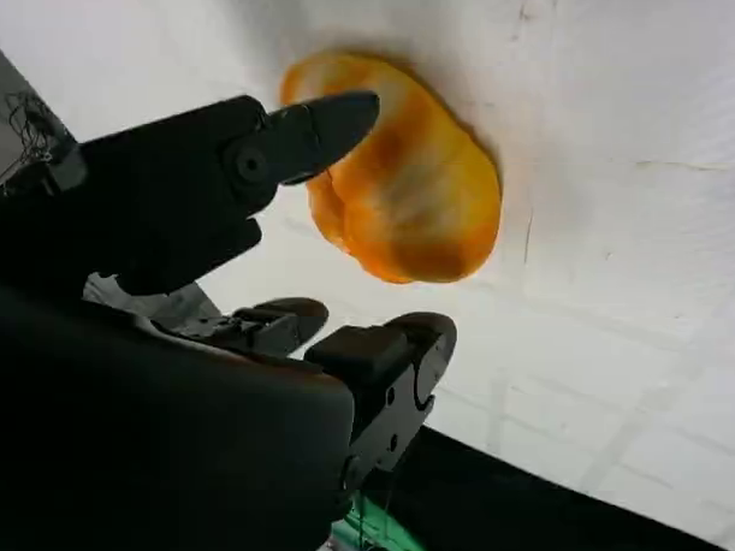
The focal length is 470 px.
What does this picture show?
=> Black robotic fingers reach over a rounded, golden-orange object that looks like a piece of bread on a white surface.
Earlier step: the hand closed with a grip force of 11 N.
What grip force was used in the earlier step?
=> 11 N
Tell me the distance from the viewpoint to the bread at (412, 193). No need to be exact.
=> 0.17 m or so.
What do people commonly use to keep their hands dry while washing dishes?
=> Rubber gloves
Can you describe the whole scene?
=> A black mechanical hand with jointed fingers comes in from the left over a scuffed white surface. A golden-orange, bread-like item with paler patches lies close to the fingertips. A dark area and a bit of green are visible along the bottom, and some tangled wires show at the left edge.
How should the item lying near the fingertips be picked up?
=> Gently, gripping it by its sides
